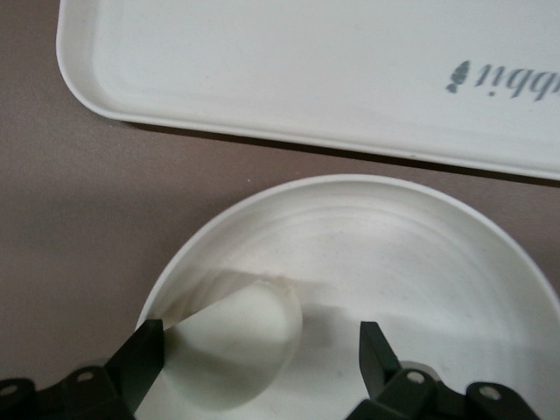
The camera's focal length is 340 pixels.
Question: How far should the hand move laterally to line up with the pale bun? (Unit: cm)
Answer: left 0.8

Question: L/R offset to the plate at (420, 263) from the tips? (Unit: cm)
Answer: right 7.8

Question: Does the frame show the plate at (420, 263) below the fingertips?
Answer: no

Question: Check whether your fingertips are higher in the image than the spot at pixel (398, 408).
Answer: yes

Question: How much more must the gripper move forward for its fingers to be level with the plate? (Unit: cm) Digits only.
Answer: 0.5

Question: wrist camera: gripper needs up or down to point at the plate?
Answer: up

